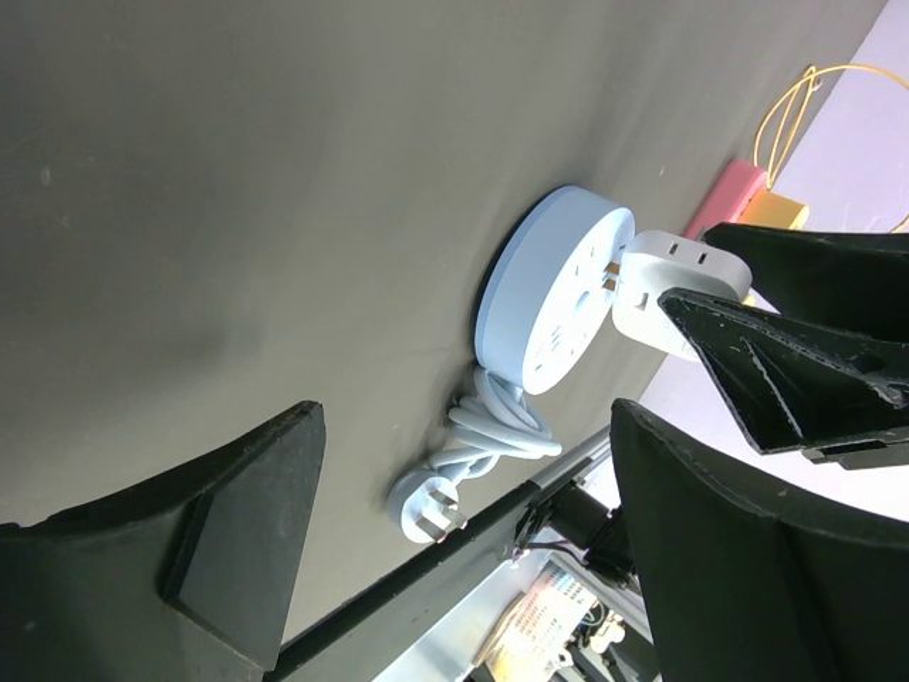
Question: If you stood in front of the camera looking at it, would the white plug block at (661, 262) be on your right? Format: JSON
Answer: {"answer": "no"}

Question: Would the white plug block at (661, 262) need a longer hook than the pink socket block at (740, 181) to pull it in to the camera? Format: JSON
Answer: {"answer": "no"}

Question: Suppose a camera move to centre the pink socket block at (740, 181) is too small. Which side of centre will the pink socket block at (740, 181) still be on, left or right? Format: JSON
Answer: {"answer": "right"}

